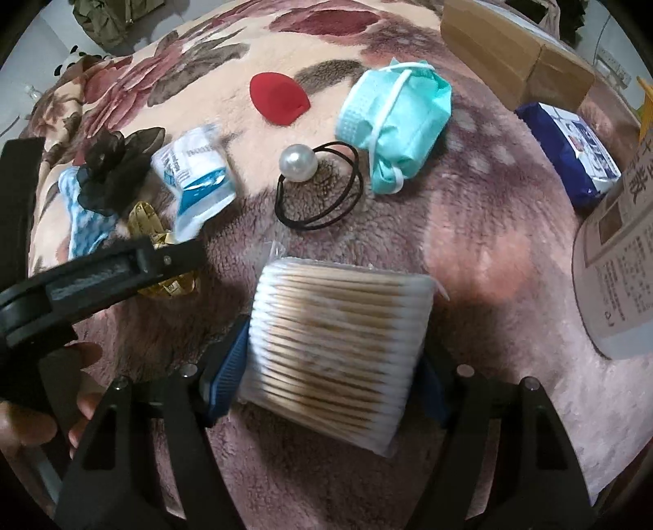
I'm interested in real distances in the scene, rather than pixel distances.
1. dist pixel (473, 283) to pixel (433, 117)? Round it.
~3 in.
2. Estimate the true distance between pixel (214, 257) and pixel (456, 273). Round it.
~6 in.
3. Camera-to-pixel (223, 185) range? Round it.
~5 in.
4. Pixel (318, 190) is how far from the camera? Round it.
~5 in.
